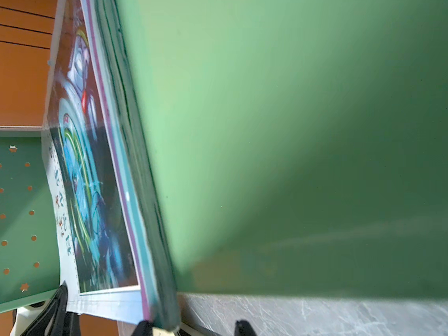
What's the camera depth reading for the thin light-blue book at (93, 199)? Use a full sentence.
The thin light-blue book at (93, 199) lies at roughly 6.3 inches from the camera.

How do I reposition the tool tip sideways and up or down so it's aimed at the thin light-blue book at (93, 199)? Use a full sentence.
To point right at the thin light-blue book at (93, 199), I need to shift 2.4 inches to the left and 0.3 inches up.

